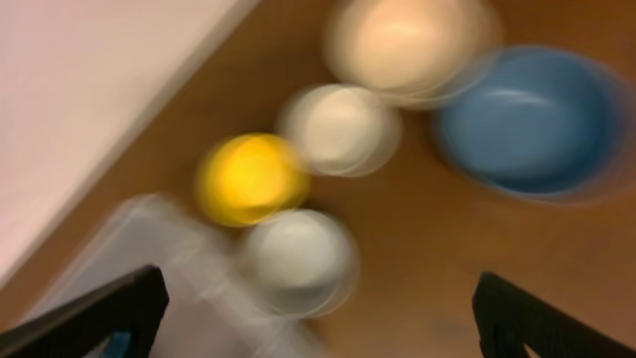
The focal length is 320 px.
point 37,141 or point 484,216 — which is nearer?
point 484,216

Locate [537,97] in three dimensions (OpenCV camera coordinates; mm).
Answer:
(265, -95, 381)

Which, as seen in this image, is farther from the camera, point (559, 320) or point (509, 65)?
point (509, 65)

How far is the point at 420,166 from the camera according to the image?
1.312 feet

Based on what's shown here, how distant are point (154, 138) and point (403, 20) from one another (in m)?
0.412

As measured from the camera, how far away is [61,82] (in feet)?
1.366

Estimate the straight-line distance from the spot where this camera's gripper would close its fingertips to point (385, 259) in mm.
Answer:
307

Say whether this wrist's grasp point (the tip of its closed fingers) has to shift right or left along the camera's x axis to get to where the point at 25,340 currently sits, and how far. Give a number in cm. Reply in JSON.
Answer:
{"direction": "left", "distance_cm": 4.9}

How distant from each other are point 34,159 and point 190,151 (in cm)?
20.5

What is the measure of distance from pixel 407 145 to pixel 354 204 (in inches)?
3.98

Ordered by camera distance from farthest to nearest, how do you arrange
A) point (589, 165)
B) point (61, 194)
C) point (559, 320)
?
point (61, 194) → point (589, 165) → point (559, 320)

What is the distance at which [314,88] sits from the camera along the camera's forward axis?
46.3cm

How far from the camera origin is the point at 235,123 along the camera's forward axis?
48.0 centimetres

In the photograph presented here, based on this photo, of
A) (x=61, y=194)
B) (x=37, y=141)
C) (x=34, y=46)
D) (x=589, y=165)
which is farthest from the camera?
(x=61, y=194)

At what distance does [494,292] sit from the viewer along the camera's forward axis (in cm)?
8.4

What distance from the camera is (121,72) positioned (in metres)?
0.470

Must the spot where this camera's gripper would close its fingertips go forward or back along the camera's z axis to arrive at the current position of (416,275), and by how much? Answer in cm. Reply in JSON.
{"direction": "forward", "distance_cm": 27.6}

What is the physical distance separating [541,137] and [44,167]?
2.152 ft

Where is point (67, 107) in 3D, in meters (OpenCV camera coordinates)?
(-0.340, -0.096, 0.438)

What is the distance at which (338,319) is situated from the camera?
37.9cm

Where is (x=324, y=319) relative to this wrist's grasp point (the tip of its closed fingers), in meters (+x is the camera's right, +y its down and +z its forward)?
(0.011, 0.134, 0.287)

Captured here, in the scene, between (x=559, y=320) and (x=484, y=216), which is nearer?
(x=559, y=320)

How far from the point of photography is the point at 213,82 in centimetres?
50.9

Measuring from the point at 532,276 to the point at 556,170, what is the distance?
0.121 metres

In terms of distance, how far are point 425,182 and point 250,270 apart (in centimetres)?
24.7

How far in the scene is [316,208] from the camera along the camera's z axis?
1.374ft

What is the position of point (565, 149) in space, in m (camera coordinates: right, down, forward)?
(0.282, -0.031, 0.358)
